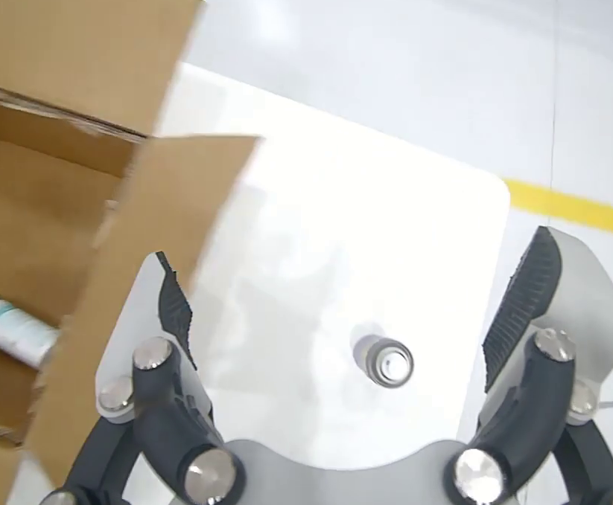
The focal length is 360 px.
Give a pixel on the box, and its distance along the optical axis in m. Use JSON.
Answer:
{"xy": [164, 210], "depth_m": 0.248}

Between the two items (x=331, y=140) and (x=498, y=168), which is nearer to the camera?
(x=331, y=140)

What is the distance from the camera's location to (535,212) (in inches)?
42.10

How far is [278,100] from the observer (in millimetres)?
460

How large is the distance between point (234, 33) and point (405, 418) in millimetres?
1229

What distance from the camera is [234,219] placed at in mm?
442

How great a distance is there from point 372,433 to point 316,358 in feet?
0.332

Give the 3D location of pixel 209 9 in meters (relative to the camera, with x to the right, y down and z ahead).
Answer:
(-0.334, -0.804, 1.182)

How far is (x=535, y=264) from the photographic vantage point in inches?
3.39

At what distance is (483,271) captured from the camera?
0.429 meters

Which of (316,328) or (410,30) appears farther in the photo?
(410,30)

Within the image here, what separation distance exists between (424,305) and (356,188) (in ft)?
0.538

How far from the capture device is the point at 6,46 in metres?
0.293

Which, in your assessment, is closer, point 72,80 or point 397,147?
point 72,80

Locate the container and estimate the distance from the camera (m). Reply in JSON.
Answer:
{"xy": [387, 361], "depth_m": 0.335}

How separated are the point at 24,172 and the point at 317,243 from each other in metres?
0.347

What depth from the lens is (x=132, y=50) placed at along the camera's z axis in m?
0.288

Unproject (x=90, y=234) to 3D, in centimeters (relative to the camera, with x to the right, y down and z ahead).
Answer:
(-23.8, -1.8, 43.7)

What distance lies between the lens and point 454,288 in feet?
1.401
